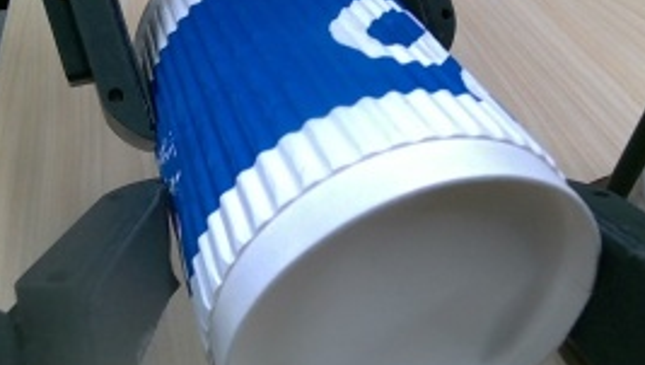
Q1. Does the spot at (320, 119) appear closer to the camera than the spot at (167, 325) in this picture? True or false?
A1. true

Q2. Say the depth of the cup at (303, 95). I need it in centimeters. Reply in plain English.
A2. Its depth is about 7.0 cm.

